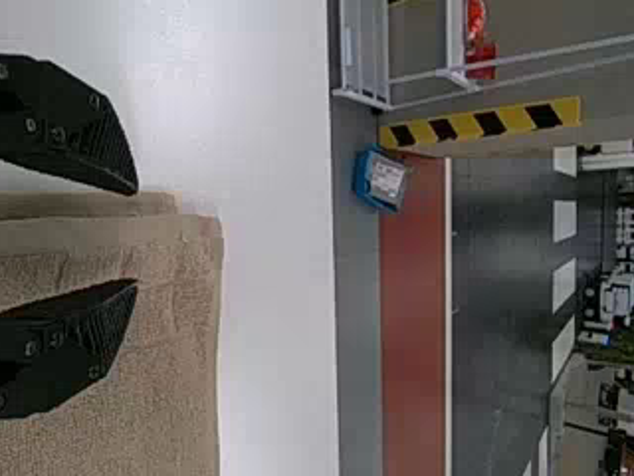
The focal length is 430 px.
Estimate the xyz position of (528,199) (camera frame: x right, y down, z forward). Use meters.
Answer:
(2.142, -0.396, 4.524)

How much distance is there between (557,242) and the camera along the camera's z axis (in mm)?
5875

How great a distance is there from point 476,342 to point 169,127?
3.404 m

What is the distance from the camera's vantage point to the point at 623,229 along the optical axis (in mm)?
11950

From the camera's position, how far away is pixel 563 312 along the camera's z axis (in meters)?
6.339

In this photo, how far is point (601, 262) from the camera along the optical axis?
33.252ft

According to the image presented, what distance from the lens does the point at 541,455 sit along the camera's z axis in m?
5.251

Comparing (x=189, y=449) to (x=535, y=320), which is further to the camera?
(x=535, y=320)

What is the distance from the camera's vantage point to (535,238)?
4.828 m

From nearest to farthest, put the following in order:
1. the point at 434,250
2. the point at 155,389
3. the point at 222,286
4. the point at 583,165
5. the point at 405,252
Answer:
the point at 155,389, the point at 222,286, the point at 405,252, the point at 434,250, the point at 583,165

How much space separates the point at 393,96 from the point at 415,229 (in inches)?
30.42

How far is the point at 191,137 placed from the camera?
248mm

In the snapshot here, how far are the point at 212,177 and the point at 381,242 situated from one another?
74.10 inches

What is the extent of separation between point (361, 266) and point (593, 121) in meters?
1.028

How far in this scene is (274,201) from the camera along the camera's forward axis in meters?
0.305

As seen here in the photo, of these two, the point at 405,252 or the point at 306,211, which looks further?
the point at 405,252

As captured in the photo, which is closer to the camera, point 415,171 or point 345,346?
point 345,346

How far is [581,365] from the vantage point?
23.628 ft

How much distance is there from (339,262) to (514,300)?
2.977 m

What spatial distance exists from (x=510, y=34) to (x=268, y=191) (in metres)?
1.731

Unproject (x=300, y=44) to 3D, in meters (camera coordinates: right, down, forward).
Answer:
(-0.013, -0.146, 0.322)

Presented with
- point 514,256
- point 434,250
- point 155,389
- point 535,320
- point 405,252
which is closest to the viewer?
point 155,389

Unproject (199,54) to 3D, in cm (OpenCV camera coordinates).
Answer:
(-7.1, -11.0, 25.1)
